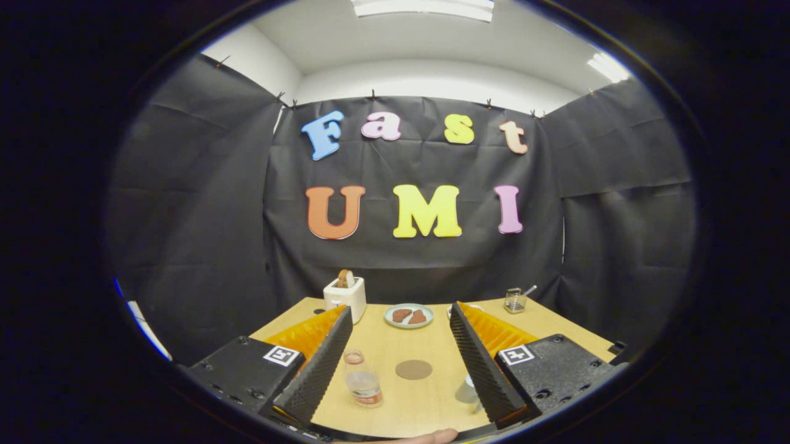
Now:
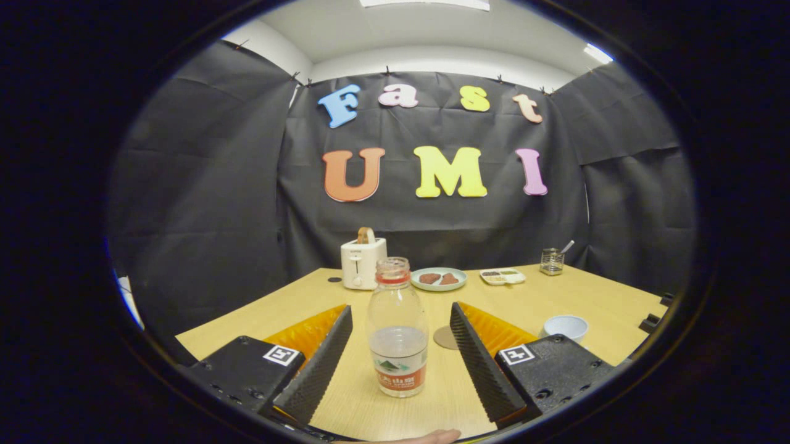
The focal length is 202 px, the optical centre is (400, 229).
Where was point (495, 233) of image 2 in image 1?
[467, 270]
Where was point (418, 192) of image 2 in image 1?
[395, 233]
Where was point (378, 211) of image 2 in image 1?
[358, 249]
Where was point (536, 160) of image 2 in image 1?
[515, 196]
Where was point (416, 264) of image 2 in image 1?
[391, 300]
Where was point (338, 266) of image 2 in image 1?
[322, 302]
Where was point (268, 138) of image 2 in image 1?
[253, 170]
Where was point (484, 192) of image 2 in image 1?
[458, 232]
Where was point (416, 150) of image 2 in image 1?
[395, 189]
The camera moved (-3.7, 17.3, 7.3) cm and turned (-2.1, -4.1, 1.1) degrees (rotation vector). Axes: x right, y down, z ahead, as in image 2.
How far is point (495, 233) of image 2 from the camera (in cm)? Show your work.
In image 1: (467, 270)
Lens distortion: too large to triangulate
Depth by eye ≈ 87.3 cm
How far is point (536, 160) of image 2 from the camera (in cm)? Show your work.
In image 1: (515, 196)
Lens distortion: too large to triangulate
Depth by eye ≈ 87.3 cm
